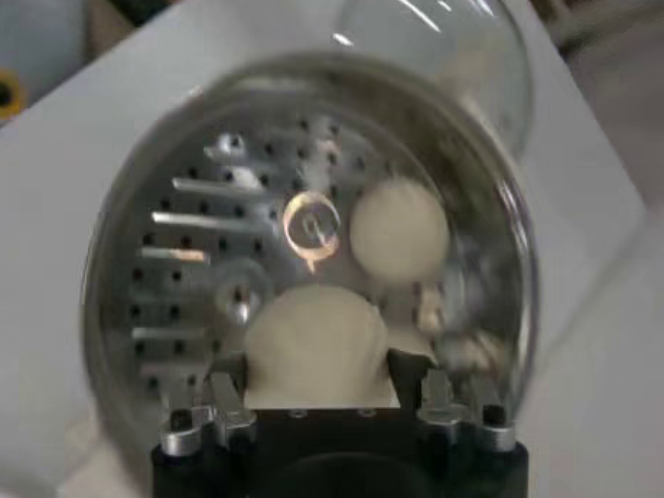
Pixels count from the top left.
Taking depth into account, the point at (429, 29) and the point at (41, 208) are 47.3cm apart.
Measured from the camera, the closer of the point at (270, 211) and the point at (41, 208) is the point at (270, 211).
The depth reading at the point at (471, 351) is 37.6cm.
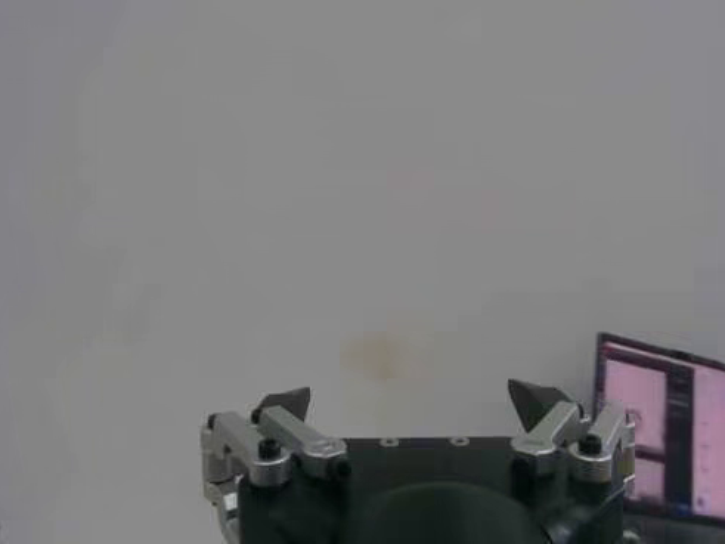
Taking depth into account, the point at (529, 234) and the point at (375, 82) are 34.9cm apart.
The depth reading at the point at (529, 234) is 79.1cm.
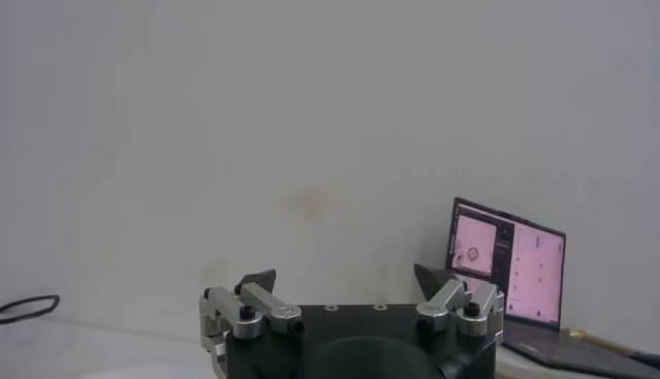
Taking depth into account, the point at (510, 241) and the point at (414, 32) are 56.1cm apart.
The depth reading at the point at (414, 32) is 85.9cm.
